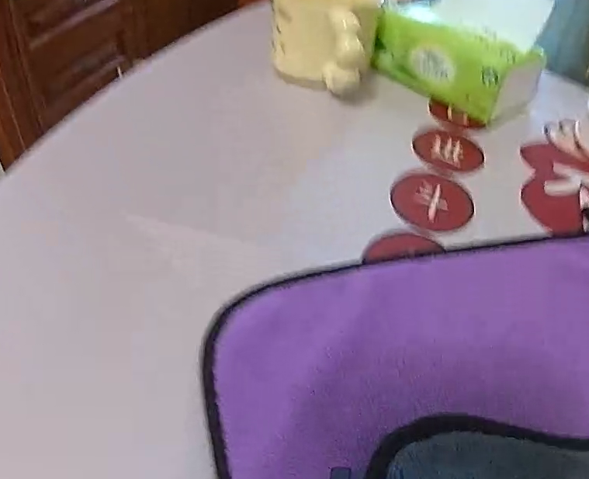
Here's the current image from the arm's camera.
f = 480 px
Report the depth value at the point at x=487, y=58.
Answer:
0.349m
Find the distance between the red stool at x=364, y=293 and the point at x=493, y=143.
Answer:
This photo doesn't show any red stool.
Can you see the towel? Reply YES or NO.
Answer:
YES
